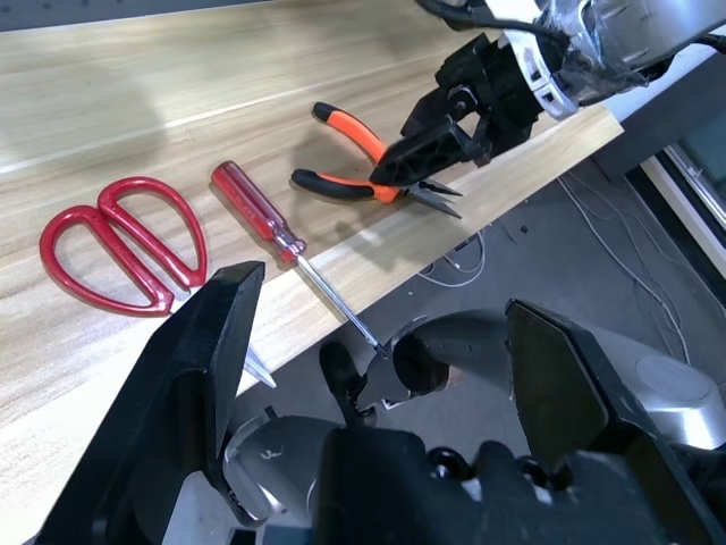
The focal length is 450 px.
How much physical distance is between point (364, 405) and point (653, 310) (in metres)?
1.212

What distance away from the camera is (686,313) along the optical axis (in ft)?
5.302

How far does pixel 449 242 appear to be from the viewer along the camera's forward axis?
1.306 ft

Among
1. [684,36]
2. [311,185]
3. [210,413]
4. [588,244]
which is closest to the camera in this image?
[210,413]

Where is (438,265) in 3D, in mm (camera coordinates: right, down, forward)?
(216, -32, 1211)

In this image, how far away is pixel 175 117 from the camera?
0.342m

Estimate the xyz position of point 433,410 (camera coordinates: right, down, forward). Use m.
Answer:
(0.172, 0.304, 1.022)

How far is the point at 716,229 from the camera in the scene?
1.780 meters

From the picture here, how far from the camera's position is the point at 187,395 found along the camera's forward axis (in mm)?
80

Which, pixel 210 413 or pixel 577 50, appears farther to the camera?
pixel 577 50

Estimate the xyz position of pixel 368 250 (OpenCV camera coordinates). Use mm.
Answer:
(8, -21, 360)

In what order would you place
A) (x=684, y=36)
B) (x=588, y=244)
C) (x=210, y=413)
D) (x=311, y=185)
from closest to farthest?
(x=210, y=413)
(x=684, y=36)
(x=311, y=185)
(x=588, y=244)

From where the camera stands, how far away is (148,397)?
73 millimetres

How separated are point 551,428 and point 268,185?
29.4 cm

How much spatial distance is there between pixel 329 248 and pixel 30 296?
0.191 m

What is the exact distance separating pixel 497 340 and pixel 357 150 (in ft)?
0.865

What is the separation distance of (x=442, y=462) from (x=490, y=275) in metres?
1.300

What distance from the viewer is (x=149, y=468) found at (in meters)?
0.069

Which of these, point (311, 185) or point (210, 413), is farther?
point (311, 185)

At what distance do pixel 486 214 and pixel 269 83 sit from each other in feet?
0.759

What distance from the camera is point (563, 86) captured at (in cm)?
25.3

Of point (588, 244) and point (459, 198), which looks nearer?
point (459, 198)

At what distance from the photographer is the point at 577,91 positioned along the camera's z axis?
0.252 metres
